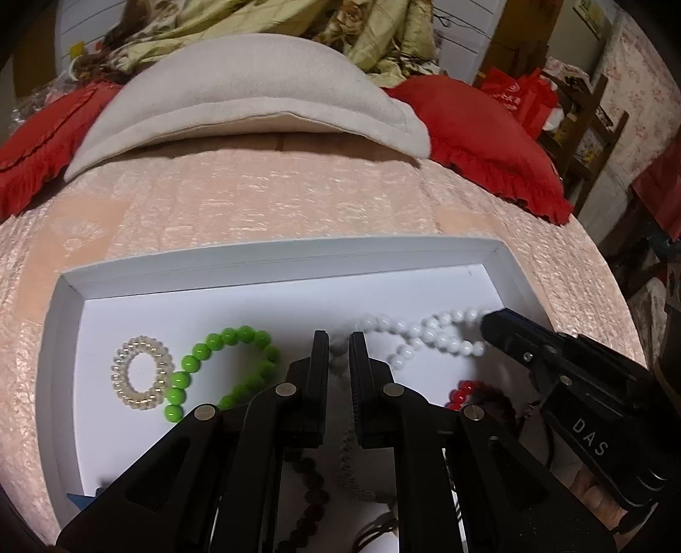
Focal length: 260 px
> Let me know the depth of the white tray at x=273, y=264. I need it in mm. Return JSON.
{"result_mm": 148}
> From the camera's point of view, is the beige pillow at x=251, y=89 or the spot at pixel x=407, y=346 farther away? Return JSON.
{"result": "beige pillow at x=251, y=89"}
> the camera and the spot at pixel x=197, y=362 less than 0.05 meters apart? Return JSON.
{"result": false}
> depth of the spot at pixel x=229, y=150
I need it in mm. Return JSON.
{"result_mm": 234}
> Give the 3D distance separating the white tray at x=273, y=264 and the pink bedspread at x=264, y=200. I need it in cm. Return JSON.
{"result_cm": 8.0}
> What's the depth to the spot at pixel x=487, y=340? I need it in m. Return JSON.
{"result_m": 0.133}
